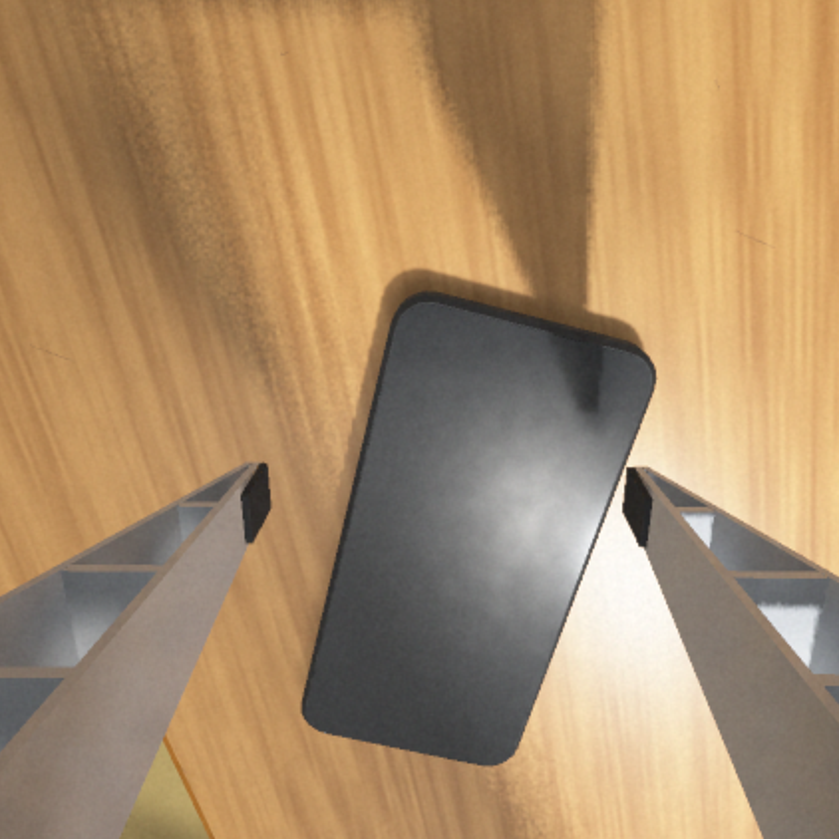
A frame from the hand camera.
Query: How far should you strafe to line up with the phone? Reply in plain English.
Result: I'd say 0.6 centimeters right.
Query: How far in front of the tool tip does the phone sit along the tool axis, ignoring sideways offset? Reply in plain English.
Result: About 2.1 centimeters, forward only.
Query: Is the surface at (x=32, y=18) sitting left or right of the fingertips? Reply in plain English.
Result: Pretty sure it's left.
